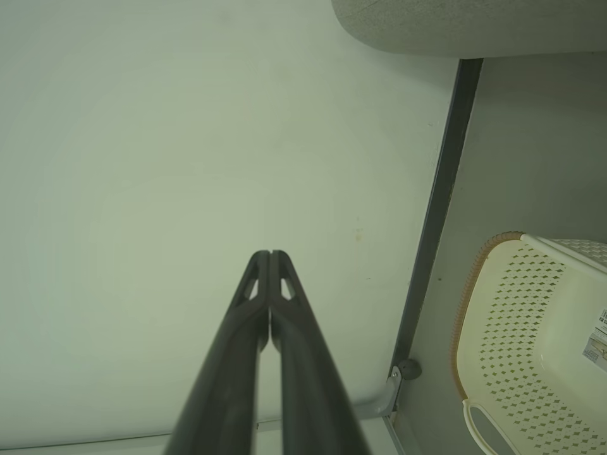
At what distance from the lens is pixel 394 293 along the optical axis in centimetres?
84.8

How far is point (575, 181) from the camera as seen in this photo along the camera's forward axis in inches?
18.63

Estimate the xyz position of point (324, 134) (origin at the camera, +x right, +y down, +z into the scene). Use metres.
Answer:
(0.039, -0.181, 0.628)

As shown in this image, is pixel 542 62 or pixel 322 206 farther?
pixel 322 206

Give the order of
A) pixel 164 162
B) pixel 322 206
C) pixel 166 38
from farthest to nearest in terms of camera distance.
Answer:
pixel 322 206, pixel 164 162, pixel 166 38

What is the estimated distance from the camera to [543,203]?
1.722ft

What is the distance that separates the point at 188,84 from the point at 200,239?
0.982 ft

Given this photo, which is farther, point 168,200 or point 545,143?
point 168,200

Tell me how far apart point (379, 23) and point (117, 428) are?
117.6cm

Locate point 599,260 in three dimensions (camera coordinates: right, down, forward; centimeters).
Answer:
(30.2, 3.4, 32.1)

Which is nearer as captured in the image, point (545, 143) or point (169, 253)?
point (545, 143)

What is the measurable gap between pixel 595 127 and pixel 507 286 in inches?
9.77

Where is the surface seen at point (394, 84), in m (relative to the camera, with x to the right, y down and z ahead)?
(0.171, -0.268, 0.617)

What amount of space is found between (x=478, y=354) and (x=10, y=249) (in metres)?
0.91

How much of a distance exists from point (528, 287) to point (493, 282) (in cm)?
6.5

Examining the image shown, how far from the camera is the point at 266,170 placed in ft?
2.08

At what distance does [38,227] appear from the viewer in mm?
568

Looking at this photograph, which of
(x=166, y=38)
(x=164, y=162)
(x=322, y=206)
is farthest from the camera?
(x=322, y=206)

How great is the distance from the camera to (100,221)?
1.943 feet

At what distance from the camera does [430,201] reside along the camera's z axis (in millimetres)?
744

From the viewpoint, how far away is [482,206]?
65.1cm

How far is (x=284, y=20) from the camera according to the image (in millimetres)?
530

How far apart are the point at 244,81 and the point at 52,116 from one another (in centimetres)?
33.1
